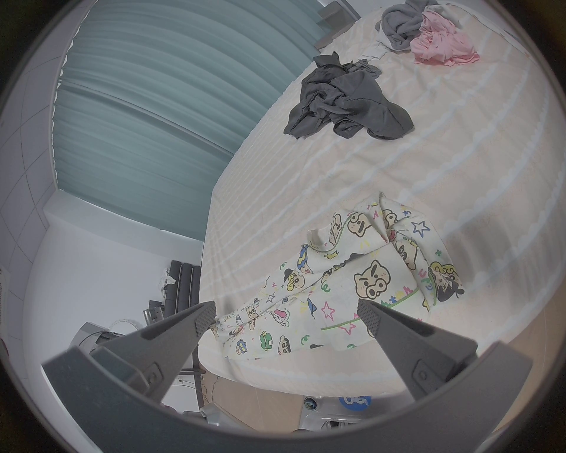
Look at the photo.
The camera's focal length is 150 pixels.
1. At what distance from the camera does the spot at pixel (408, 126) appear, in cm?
The depth is 19.4 cm.
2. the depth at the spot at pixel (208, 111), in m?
I'd estimate 1.098 m.
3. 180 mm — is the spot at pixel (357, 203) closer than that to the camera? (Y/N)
N
